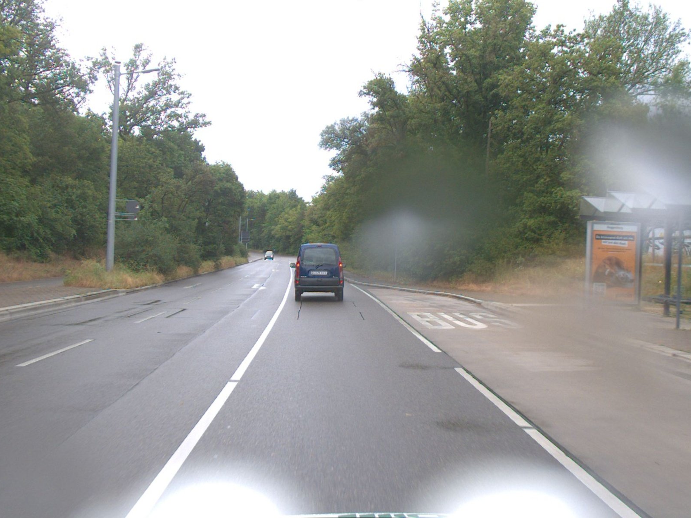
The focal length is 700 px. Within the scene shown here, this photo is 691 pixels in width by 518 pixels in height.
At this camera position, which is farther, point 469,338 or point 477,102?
point 477,102

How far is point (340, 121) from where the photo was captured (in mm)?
41487

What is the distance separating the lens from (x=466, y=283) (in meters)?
30.6

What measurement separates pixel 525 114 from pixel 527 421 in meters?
26.9

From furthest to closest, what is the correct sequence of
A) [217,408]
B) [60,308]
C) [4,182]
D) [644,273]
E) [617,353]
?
[4,182] > [644,273] > [60,308] > [617,353] > [217,408]

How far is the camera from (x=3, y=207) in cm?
3429

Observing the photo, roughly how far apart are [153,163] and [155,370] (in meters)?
56.7

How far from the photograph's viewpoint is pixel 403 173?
122 feet

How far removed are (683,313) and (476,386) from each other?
10182mm

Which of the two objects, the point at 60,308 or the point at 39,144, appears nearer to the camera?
the point at 60,308

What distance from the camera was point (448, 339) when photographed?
12717 millimetres

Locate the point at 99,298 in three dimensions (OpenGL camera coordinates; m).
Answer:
(-7.90, -1.22, -22.51)

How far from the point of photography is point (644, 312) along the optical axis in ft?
55.2

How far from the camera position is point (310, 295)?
82.5ft

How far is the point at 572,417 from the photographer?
6730 millimetres

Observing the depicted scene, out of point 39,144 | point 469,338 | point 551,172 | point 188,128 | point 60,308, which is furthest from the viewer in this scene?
point 188,128

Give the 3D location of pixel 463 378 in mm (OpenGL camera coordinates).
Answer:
(1475, -1424, -8726)

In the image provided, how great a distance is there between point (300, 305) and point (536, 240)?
13233 millimetres

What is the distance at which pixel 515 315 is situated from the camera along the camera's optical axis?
17.8 metres

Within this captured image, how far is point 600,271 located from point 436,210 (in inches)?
628

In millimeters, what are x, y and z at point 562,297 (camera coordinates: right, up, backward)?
(7069, -1196, -22581)

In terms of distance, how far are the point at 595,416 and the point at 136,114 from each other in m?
70.2

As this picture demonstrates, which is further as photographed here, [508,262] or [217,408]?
[508,262]
